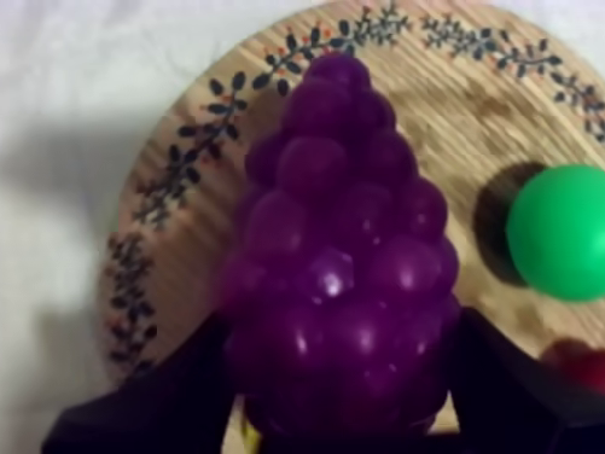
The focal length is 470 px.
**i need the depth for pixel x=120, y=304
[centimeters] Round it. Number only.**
20

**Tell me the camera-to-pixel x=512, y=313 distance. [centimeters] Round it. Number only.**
23

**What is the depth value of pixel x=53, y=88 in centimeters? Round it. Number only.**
21

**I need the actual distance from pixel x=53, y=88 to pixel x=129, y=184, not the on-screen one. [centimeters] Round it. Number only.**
7

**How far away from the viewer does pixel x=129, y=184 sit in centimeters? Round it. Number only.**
20

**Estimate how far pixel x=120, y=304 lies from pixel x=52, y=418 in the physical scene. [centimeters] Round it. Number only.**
8

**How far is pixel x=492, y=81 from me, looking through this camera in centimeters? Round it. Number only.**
22

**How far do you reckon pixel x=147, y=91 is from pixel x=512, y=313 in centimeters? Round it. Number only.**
22

